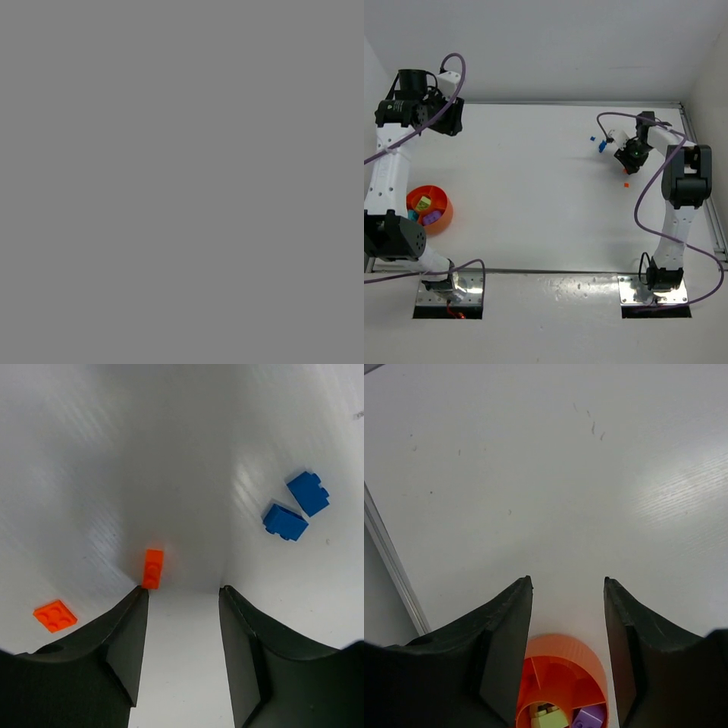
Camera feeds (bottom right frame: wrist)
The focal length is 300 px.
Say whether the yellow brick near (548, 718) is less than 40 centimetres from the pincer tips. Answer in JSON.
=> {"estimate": true}
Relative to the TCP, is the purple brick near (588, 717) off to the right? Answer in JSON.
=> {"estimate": true}
